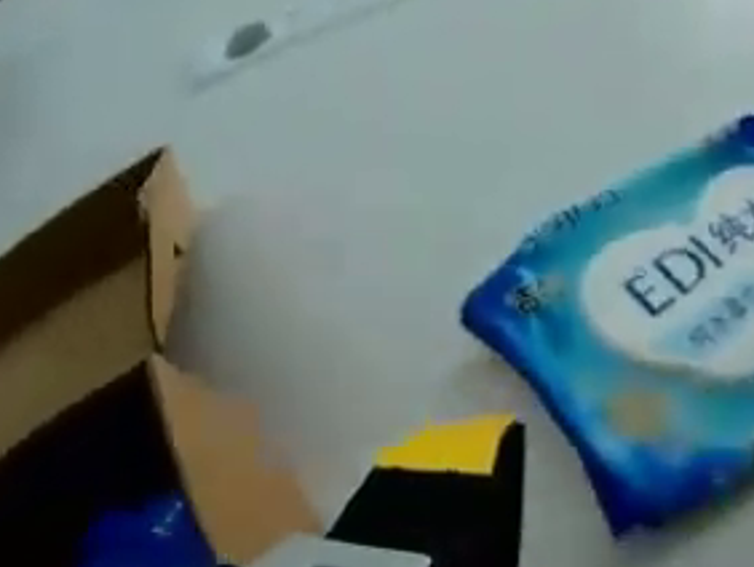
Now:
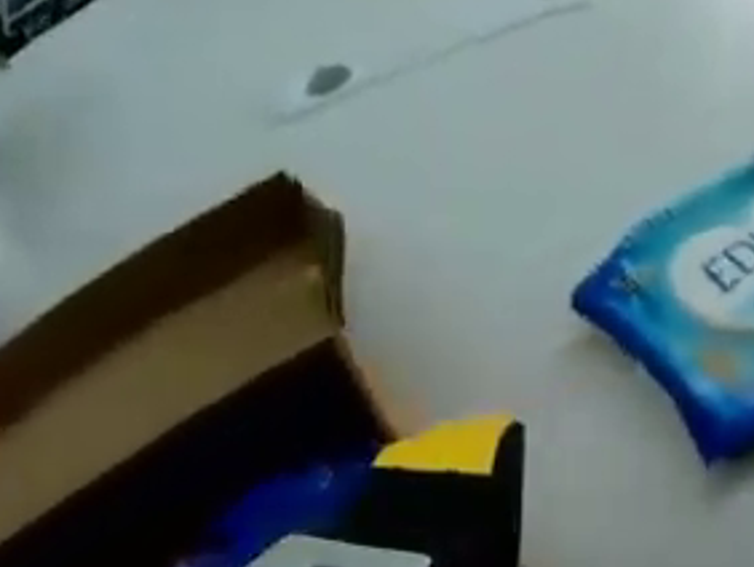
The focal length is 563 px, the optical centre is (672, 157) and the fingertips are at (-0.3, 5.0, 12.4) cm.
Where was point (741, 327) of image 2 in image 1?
[671, 365]
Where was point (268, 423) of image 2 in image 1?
[98, 451]
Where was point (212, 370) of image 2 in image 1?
[57, 385]
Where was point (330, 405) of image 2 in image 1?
[143, 438]
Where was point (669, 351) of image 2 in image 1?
[572, 394]
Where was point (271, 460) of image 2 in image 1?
[102, 494]
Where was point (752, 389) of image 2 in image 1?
[678, 447]
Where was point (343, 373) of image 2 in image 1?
[152, 403]
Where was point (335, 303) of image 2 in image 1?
[155, 321]
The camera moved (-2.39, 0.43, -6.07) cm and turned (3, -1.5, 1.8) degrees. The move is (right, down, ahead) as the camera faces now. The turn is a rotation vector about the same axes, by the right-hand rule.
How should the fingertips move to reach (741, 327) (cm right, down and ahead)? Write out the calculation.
In image 1: (671, 365)
Lens distortion: small
Corrected for the turn = (671, 365) rotated by (-3, 1.5, -1.8) degrees = (693, 399)
Parallax in y = 399 − 327 = 72 px
Pixels from centre = 399 − 157 = 242 px
Depth = (focal length × move down − pixels from centre × move ahead) ÷ parallax = (563 × 0.43 − 242 × (-6.07)) ÷ 72 = (242.09 − (-1468.94)) ÷ 72 = 1711.03 ÷ 72 = 23.8 cm
Right of the camera ≈ 3.1 cm
Down from the camera ≈ 7.5 cm
Offset = (right, down, depth) − fingertips = (3.1, 7.5, 23.8) − (-0.3, 5.0, 12.4) = (3.4, 2.5, 11.4) cm
Between the fingers? no
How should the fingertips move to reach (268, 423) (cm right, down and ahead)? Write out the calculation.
In image 1: (98, 451)
Lens distortion: too large to triangulate
Estimated depth ≈ 14.7 cm
Right of the camera ≈ -14.5 cm
Down from the camera ≈ 9.6 cm
Offset = (right, down, depth) − fingertips = (-14.5, 9.6, 14.7) − (-0.3, 5.0, 12.4) = (-14.2, 4.6, 2.3) cm
Between the fingers? no
